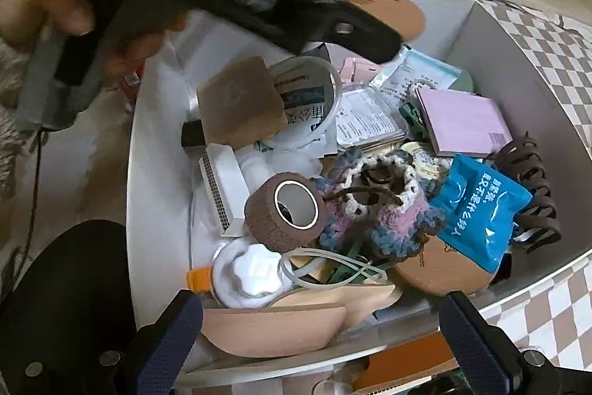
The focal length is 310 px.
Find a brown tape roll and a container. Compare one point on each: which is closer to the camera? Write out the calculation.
Brown tape roll: pixel (285, 213), depth ≈ 16.8 cm
Container: pixel (462, 34), depth ≈ 27.5 cm
Compare the depths: 16.8 < 27.5
Answer: brown tape roll
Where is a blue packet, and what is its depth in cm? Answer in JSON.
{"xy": [481, 201], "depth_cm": 18.5}
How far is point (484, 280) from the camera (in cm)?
17.8
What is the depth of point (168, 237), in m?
0.169
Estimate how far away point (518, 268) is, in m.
0.213
